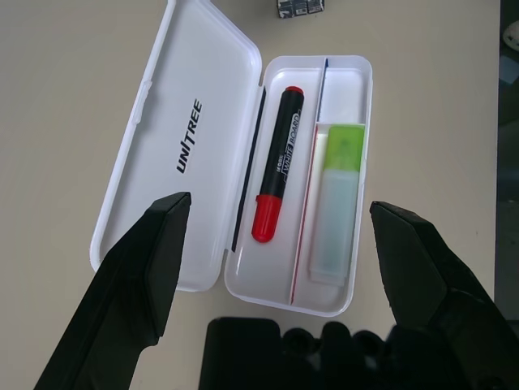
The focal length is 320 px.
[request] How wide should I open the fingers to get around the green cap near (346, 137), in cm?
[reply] 2.6 cm
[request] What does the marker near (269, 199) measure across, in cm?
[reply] 1.7 cm
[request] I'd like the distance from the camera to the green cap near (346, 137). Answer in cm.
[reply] 23.6 cm
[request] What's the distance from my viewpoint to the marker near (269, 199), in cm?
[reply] 23.1 cm
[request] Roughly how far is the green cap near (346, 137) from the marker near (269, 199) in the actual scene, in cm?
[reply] 7.3 cm
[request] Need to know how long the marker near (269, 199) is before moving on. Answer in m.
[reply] 0.126 m
